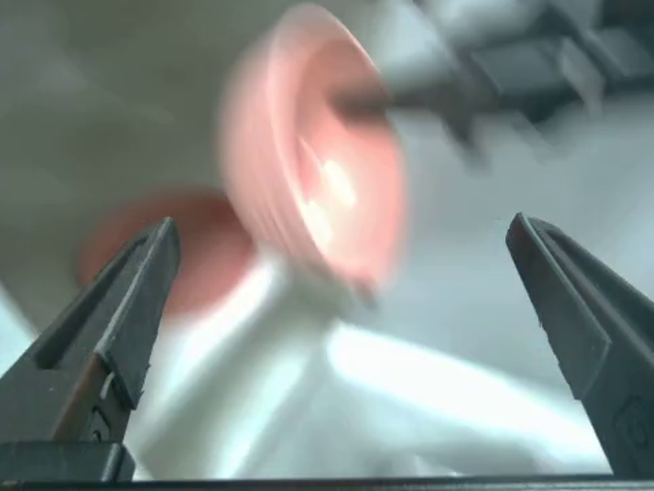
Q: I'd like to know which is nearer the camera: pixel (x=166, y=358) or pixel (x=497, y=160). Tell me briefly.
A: Measured from the camera, the closer of pixel (x=166, y=358) and pixel (x=497, y=160) is pixel (x=166, y=358).
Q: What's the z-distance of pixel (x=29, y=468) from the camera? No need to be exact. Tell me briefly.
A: Along the camera's viewing axis, pixel (x=29, y=468) is 60 millimeters out.
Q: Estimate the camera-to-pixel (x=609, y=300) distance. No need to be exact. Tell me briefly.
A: The z-distance from the camera to pixel (x=609, y=300) is 98 millimeters.
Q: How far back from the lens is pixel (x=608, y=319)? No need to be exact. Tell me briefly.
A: The estimated depth of pixel (x=608, y=319) from the camera is 91 millimeters.
